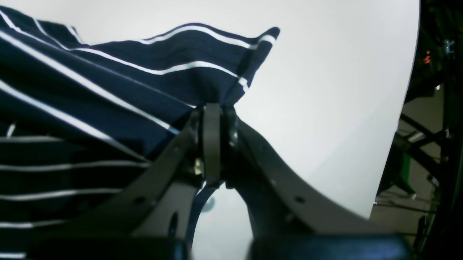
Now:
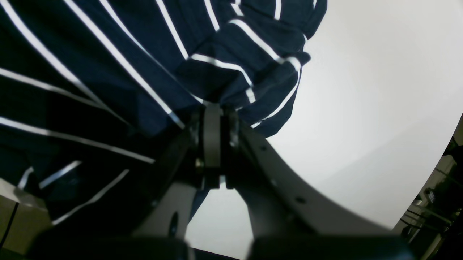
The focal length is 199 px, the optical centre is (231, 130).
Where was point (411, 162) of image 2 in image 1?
[349, 180]
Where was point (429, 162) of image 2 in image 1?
[369, 174]
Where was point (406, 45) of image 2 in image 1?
[293, 98]
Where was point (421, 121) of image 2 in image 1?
[340, 145]
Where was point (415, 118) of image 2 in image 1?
[333, 145]
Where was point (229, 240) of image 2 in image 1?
out of view
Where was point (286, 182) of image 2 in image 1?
on the gripper
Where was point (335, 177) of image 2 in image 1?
hidden
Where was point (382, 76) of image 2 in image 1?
[281, 126]
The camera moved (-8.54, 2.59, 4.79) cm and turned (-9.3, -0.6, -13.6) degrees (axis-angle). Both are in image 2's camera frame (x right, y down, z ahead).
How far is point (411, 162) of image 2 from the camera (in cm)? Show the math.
In image 1: (349, 180)
Lens distortion: small
With the camera's turn undone = (349, 180) rotated by (9.3, 0.6, 13.6) degrees = (336, 173)
Parallax in x = 336 − 411 = -75 px
Pixels from centre = 336 − 231 = 105 px
Depth = (focal length × move right − pixels from centre × move ahead) / parallax = (199 × (-8.54) − 105 × 4.79) / (-75) = (-1699.46 − 502.95) / (-75) = -2202.41 / (-75) = 29.4 cm
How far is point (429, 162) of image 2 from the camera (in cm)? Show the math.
In image 1: (369, 174)
Lens distortion: small
With the camera's turn undone = (369, 174) rotated by (9.3, 0.6, 13.6) degrees = (357, 172)
Parallax in x = 357 − 429 = -72 px
Pixels from centre = 357 − 231 = 126 px
Depth = (focal length × move right − pixels from centre × move ahead) / parallax = (199 × (-8.54) − 126 × 4.79) / (-72) = (-1699.46 − 603.54) / (-72) = -2303 / (-72) = 32.0 cm
